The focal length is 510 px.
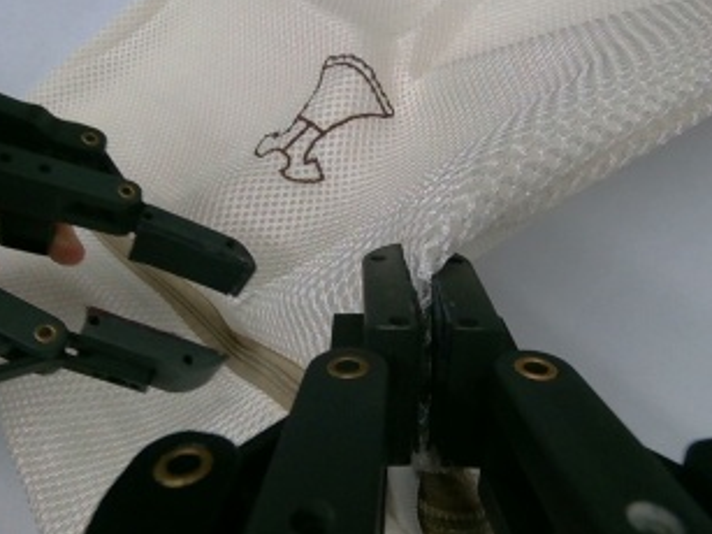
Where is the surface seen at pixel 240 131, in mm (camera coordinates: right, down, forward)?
(-64, -75, 279)

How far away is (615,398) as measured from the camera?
0.190 metres

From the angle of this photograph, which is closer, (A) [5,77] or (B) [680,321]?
(B) [680,321]

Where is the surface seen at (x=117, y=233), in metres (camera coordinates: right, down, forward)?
(-0.081, -0.011, 0.172)

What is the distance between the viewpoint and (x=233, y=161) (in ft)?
0.879

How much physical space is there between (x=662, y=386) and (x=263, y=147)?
0.213 metres

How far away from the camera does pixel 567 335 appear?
202 millimetres

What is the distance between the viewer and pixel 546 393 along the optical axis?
6.5 cm

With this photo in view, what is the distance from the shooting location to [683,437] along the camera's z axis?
18.0 cm

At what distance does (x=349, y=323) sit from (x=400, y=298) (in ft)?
0.038

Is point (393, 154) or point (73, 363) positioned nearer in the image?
point (73, 363)

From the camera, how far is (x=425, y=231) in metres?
0.121

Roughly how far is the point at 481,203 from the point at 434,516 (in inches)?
2.74

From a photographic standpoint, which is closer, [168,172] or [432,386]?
[432,386]

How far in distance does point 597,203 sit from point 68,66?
1.072ft

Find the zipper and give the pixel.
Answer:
(223, 337)

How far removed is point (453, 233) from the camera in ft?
0.381

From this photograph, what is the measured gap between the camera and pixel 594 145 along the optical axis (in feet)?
0.422
